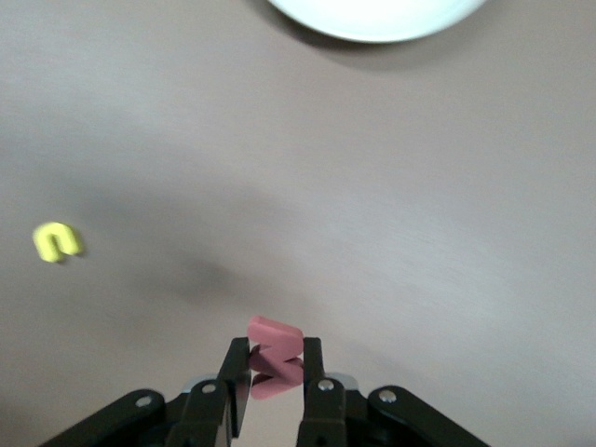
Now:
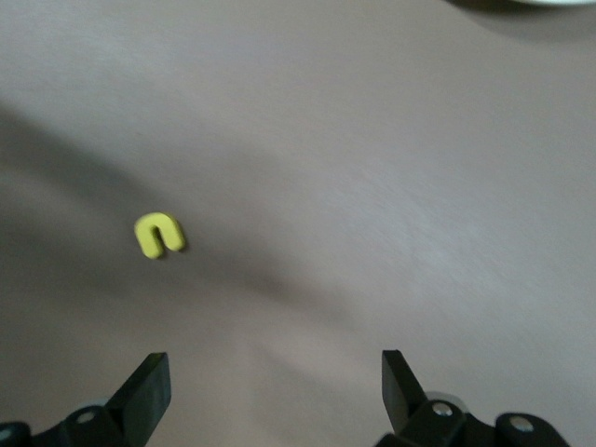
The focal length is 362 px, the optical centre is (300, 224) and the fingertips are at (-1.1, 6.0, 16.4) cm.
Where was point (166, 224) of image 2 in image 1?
[63, 232]
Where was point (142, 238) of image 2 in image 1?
[39, 245]
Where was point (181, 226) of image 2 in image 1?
[78, 234]
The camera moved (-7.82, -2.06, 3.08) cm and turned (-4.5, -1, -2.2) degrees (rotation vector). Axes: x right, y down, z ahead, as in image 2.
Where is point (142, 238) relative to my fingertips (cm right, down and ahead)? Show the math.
Same point in image 1: (39, 245)
Lens distortion: small
Corrected for the turn = (39, 245) rotated by (4.5, 1, 2.2) degrees = (49, 207)
Disparity in x = 49 - 142 = -93 px
Pixels from centre = 49 - 300 = -251 px
Depth = (focal length * move right - pixels from centre * move ahead) / disparity = (362 * (-7.82) - (-251) * 3.08) / (-93) = (-2830.84 - (-773.08)) / (-93) = -2057.76 / (-93) = 22.1 cm
Right of the camera = (x - centre x) * depth / focal length = (142 - 300) * 22.1 / 362 = -9.6 cm
Down from the camera = (y - centre y) * depth / focal length = (238 - 224) * 22.1 / 362 = 0.9 cm
From the fingertips = (right, down, depth) - fingertips = (-9.6, 0.9, 22.1) - (-1.1, 6.0, 16.4) = (-8.5, -5.1, 5.7) cm
Would the fingertips close on that exact spot? no
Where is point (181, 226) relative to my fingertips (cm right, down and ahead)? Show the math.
Same point in image 1: (78, 234)
Lens distortion: small
Corrected for the turn = (78, 234) rotated by (4.5, 1, 2.2) degrees = (87, 197)
Disparity in x = 87 - 181 = -94 px
Pixels from centre = 87 - 300 = -213 px
Depth = (focal length * move right - pixels from centre * move ahead) / disparity = (362 * (-7.82) - (-213) * 3.08) / (-94) = (-2830.84 - (-656.04)) / (-94) = -2174.8 / (-94) = 23.1 cm
Right of the camera = (x - centre x) * depth / focal length = (181 - 300) * 23.1 / 362 = -7.6 cm
Down from the camera = (y - centre y) * depth / focal length = (226 - 224) * 23.1 / 362 = 0.1 cm
From the fingertips = (right, down, depth) - fingertips = (-7.6, 0.1, 23.1) - (-1.1, 6.0, 16.4) = (-6.5, -5.9, 6.7) cm
Would the fingertips close on that exact spot? no
